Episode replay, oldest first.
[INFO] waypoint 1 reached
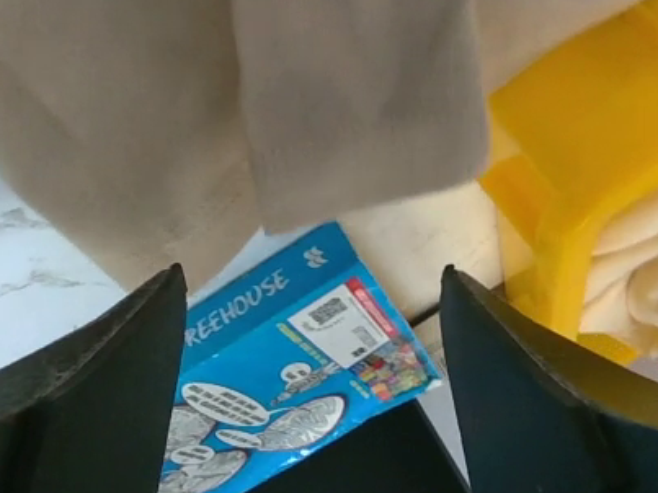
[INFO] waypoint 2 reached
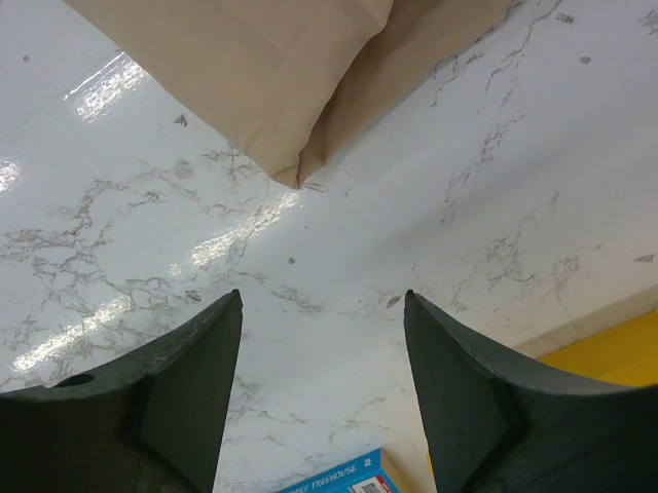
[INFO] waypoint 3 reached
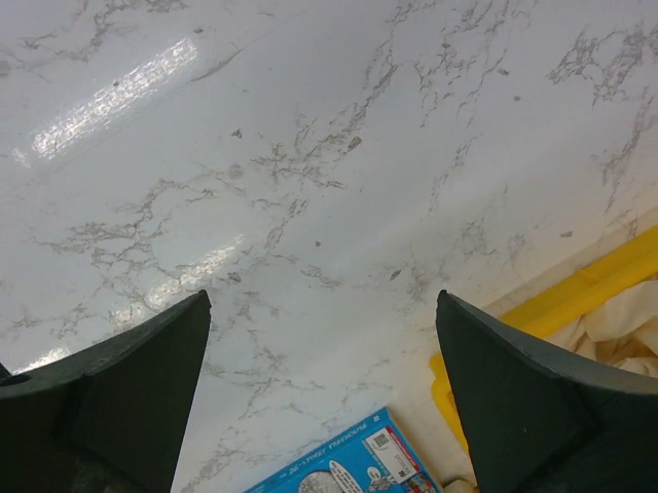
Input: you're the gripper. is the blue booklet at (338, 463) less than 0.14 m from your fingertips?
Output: No.
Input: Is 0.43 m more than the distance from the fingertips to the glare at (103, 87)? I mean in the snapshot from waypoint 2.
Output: Yes.
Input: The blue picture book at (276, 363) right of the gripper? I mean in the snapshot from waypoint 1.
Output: No.
